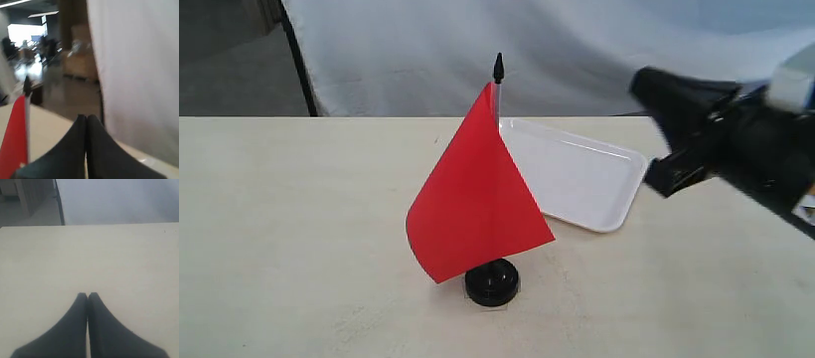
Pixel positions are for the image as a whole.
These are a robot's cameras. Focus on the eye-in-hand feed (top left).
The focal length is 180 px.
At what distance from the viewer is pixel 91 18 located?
0.696 m

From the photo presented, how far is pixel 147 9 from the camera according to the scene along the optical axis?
0.564 metres

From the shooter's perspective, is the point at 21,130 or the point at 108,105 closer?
the point at 21,130

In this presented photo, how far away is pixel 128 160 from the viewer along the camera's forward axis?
0.227ft

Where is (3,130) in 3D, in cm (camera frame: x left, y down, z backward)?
(31.6, 15.0, -67.6)

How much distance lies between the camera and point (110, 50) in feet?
2.275

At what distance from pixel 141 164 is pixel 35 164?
0.036 m

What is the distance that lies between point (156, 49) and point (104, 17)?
22.1 centimetres

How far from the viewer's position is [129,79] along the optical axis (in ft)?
2.252

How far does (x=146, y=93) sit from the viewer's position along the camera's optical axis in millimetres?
662

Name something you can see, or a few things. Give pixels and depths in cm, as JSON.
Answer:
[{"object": "flag", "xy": [12, 149], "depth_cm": 24.2}]

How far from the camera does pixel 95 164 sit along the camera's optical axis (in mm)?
65

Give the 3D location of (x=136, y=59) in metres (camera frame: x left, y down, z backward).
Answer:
(-0.161, -0.104, -0.640)

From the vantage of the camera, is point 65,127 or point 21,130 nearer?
point 21,130

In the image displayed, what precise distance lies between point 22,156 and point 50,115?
57.5cm

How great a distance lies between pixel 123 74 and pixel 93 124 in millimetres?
611

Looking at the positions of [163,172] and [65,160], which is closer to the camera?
[65,160]

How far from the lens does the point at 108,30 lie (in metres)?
0.668
